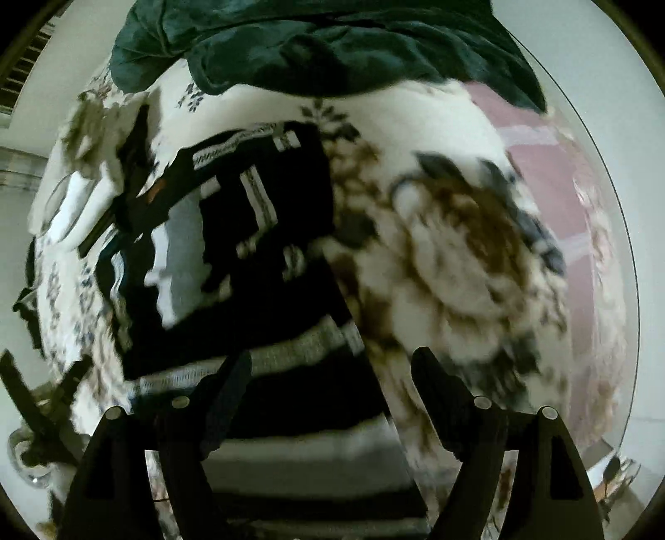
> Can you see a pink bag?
No.
